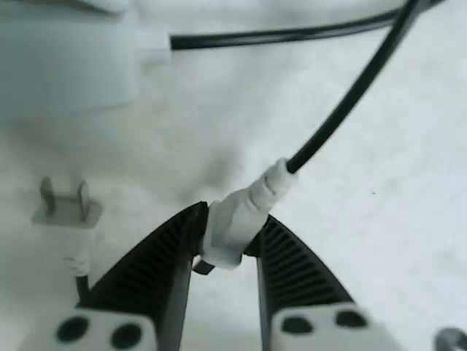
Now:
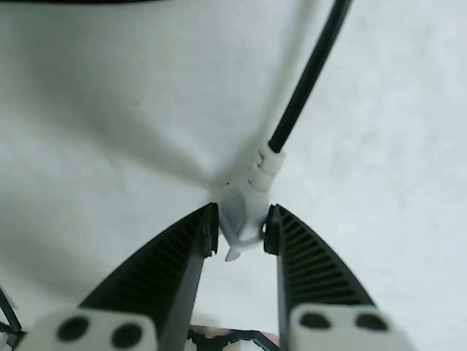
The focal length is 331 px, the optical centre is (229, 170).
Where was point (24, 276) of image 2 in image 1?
hidden
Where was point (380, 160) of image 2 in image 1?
out of view
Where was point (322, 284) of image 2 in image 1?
on the gripper
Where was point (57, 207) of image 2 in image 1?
hidden
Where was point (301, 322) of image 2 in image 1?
on the gripper
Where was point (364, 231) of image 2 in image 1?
out of view
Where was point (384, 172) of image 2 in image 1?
out of view
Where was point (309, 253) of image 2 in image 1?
on the gripper
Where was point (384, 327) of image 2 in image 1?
on the gripper
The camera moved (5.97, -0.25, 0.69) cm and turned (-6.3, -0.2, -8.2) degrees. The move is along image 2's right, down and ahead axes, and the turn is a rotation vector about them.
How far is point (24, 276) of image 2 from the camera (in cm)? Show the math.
Match in image 1: hidden, so can't triangulate
Estimated depth ≈ 20.4 cm
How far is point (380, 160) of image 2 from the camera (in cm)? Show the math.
Match in image 1: out of view, so can't triangulate
Estimated depth ≈ 11.2 cm
